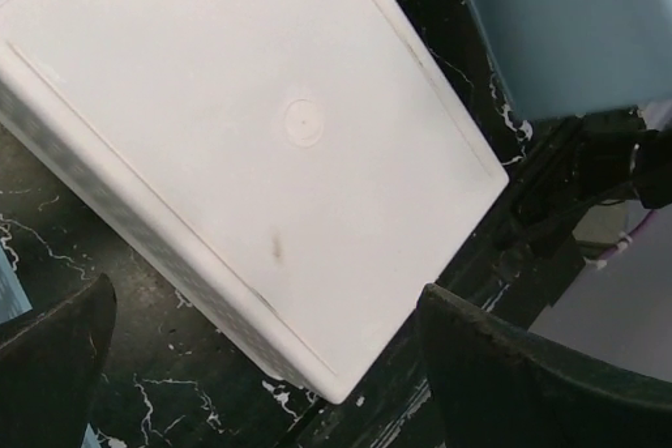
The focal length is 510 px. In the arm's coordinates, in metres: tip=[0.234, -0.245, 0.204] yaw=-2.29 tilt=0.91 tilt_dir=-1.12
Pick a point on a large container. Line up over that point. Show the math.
Large container: pixel (218, 73)
Going straight down, the gripper lands at: (141, 247)
Offset right in the image ≈ 0.026 m
Offset up in the image ≈ 0.089 m
Image right, in the arm's axes = (cos(yaw), sin(yaw)) = (cos(-2.29), sin(-2.29)) = (-0.659, -0.752)
Image up, in the arm's axes = (-sin(yaw), cos(yaw)) = (0.752, -0.659)
Move = offset right × image right + offset up × image up = 0.026 × (-0.659, -0.752) + 0.089 × (0.752, -0.659) = (0.050, -0.078) m
Goal = tip + move = (0.234, -0.245) + (0.050, -0.078) = (0.284, -0.323) m
Length of the move = √(0.050² + (-0.078)²) = 0.093 m
Already lined up (within 0.02 m)? 0.093 ≥ 0.02, so no
